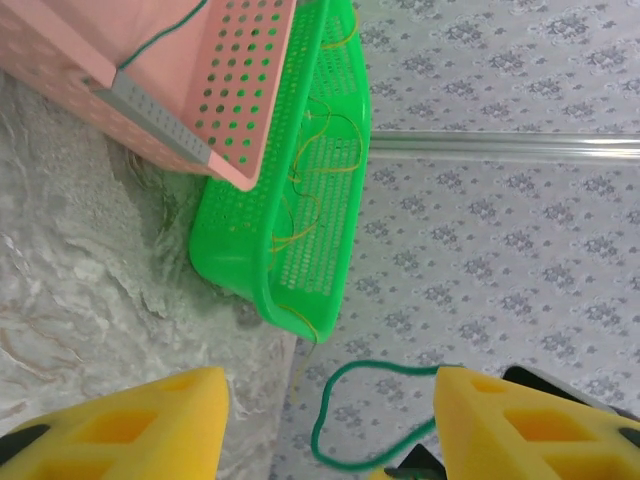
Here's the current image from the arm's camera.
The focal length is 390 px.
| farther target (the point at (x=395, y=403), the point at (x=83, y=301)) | The point at (x=395, y=403). |
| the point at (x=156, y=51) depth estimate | 12 in. |
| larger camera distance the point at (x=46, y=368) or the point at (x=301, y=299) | The point at (x=301, y=299). |
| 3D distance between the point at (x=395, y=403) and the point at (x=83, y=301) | 21 in. |
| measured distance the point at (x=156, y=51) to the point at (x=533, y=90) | 23 in. |
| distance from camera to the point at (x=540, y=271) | 27 in. |
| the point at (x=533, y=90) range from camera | 25 in. |
